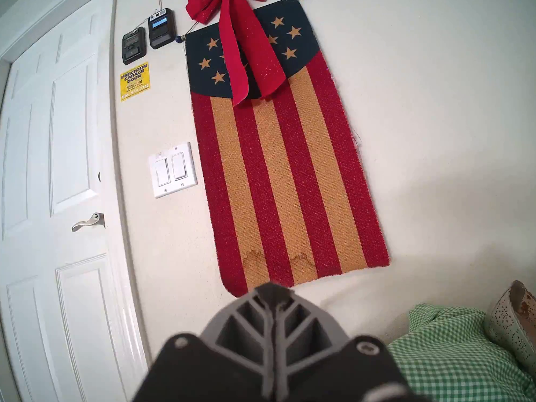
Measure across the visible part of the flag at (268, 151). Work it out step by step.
Real span ≈ 34.1 cm
Endpoints: (202, 172), (349, 127)
Span in the image = √((349 − 202)² + (172 − 127)²) = 154 px
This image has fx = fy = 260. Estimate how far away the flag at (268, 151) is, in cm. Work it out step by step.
Depth = focal length × real span / span in the image = 260 × 34.1 / 154 = 57.6 cm
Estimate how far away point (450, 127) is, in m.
0.514
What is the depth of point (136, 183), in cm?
64.7
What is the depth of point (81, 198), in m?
0.767
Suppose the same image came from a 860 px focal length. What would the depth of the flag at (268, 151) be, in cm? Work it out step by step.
Depth = focal length × real span / span in the image = 860 × 34.1 / 154 = 190.4 cm
